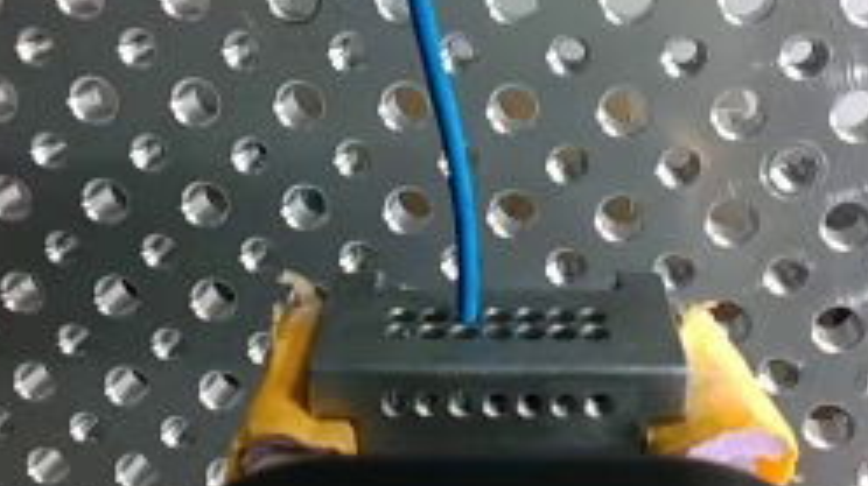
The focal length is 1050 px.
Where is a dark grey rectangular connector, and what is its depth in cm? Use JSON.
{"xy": [551, 379], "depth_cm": 12.0}
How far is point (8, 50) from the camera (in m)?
0.201
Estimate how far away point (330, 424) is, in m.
0.123
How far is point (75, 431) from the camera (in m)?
0.225
